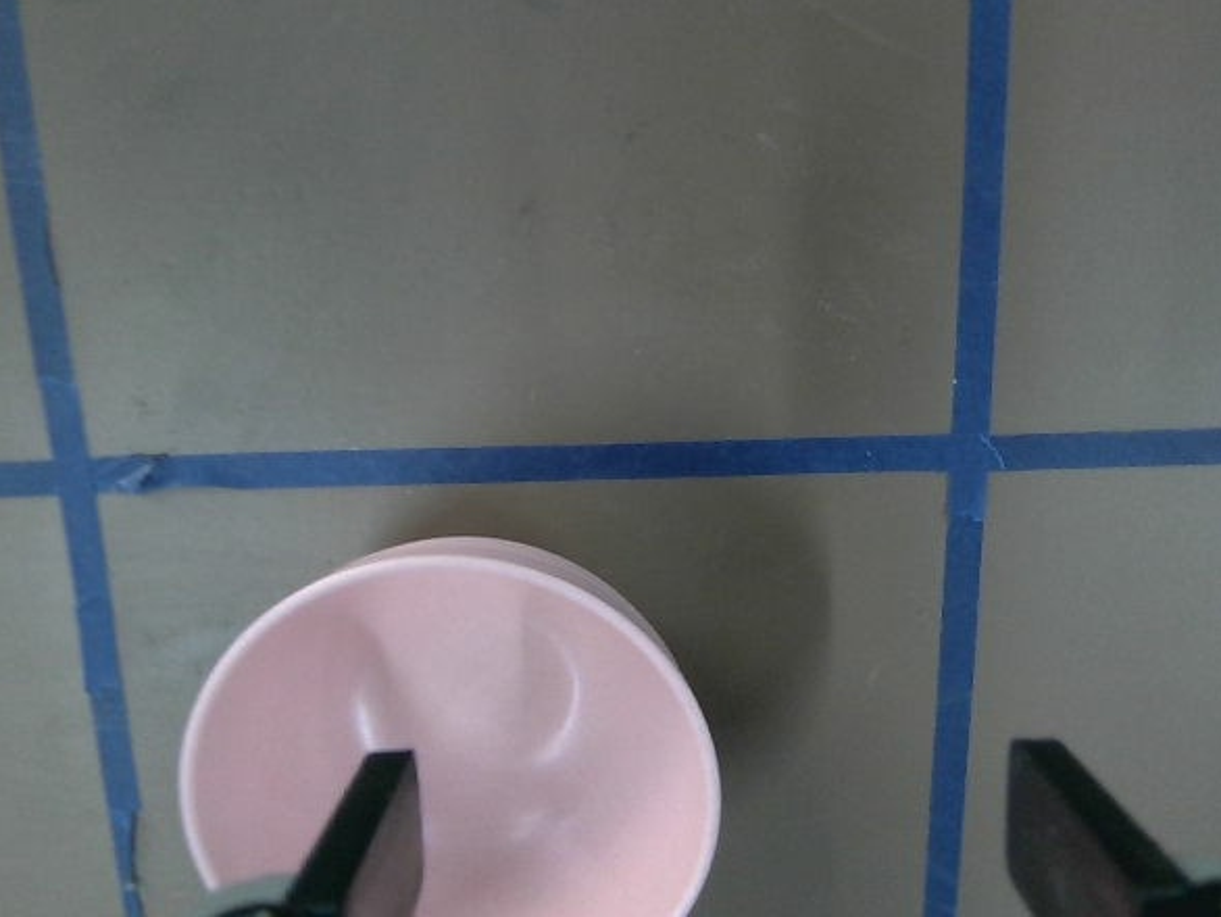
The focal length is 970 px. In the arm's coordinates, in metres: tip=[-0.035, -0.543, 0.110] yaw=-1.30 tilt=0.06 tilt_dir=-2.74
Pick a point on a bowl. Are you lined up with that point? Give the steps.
Bowl: at (457, 749)
Spot straight below the gripper: (680, 575)
Error right in the image ≈ -0.063 m
Error up in the image ≈ -0.050 m
Image right, in the arm's axes = (cos(yaw), sin(yaw)) = (cos(-1.30), sin(-1.30)) = (0.267, -0.964)
Image up, in the arm's axes = (-sin(yaw), cos(yaw)) = (0.964, 0.267)
Move = error right · image right + error up · image up = -0.063 · (0.267, -0.964) + (-0.050) · (0.964, 0.267) = (-0.065, 0.047) m
New position = tip + move = (-0.035, -0.543) + (-0.065, 0.047) = (-0.100, -0.496) m
Length of the move = √((-0.065)² + 0.047²) = 0.080 m
Lined up (within 0.02 m)? 0.080 ≥ 0.02, so no
